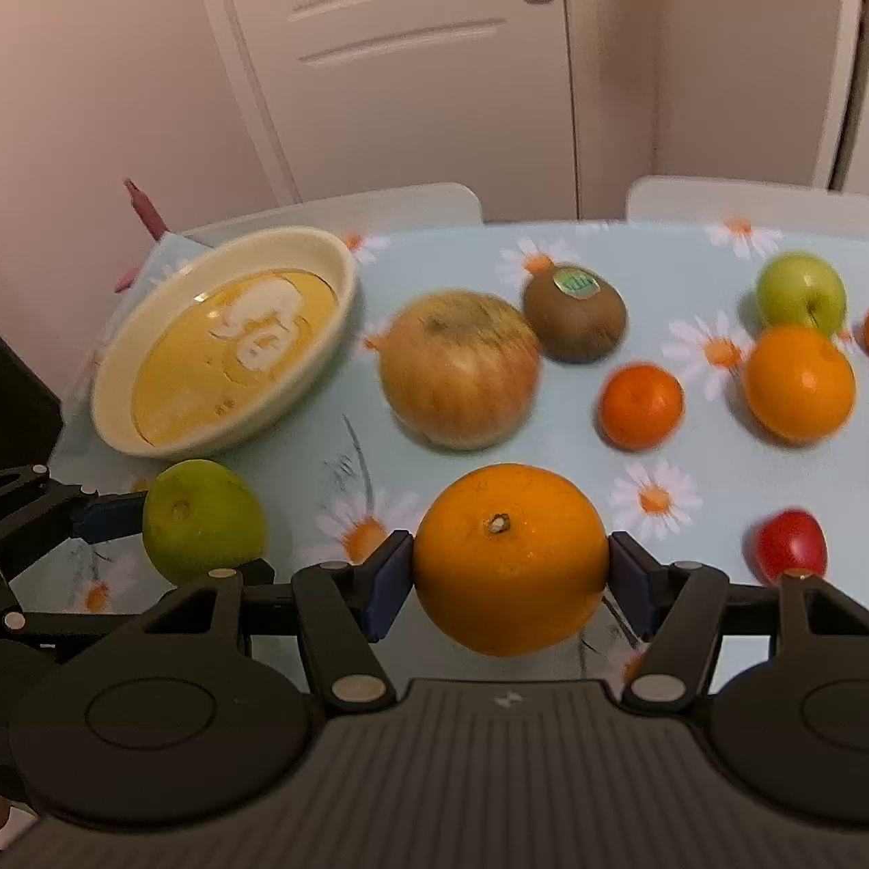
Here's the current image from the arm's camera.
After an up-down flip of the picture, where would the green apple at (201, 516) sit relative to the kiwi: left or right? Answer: left
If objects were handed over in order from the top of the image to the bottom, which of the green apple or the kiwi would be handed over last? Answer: the green apple
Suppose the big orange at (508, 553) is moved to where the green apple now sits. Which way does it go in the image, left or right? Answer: left
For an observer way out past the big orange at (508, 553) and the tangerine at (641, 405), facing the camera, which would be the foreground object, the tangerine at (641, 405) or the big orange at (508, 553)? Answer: the tangerine
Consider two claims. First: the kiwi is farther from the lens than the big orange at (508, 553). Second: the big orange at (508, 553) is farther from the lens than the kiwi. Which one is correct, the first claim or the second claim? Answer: the first claim
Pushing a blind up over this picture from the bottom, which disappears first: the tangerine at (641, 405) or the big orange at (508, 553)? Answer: the big orange
